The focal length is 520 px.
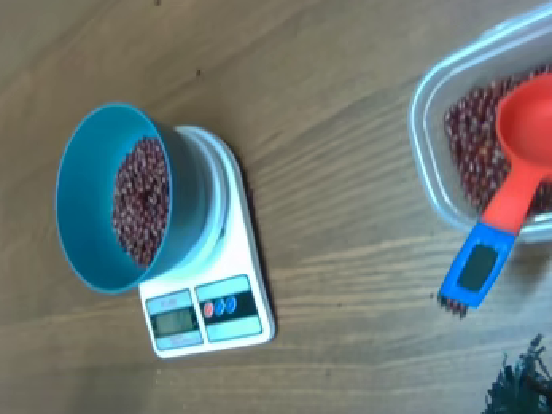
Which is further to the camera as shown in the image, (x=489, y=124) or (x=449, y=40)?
(x=449, y=40)

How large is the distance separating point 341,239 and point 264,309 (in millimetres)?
92

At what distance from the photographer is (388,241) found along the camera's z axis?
1.343 feet

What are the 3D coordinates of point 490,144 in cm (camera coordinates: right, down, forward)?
(13.5, -4.0, 33.4)

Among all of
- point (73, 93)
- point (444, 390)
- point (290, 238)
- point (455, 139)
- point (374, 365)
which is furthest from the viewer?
point (73, 93)

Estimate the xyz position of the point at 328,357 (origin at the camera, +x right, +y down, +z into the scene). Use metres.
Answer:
(0.043, 0.125, 0.435)

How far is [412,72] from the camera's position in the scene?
40.5cm

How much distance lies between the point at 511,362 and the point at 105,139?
0.39 meters

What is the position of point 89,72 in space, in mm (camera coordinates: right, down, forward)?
(-242, -174, 652)

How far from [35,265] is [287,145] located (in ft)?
1.45

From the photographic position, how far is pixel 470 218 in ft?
1.02

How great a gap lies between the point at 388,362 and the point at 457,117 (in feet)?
0.62

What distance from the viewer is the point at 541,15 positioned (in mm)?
286

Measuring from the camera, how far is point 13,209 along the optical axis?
74.8 cm

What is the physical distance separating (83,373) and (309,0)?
19.81 inches

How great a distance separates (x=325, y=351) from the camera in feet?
1.44

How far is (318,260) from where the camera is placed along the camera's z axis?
44.4 cm

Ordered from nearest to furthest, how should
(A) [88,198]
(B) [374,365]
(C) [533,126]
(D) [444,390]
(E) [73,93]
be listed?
(C) [533,126]
(D) [444,390]
(B) [374,365]
(A) [88,198]
(E) [73,93]

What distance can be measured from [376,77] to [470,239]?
0.596ft

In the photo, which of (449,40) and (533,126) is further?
(449,40)

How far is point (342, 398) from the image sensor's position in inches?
16.76

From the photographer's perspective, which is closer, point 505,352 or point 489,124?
point 489,124

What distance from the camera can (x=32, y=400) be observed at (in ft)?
2.27
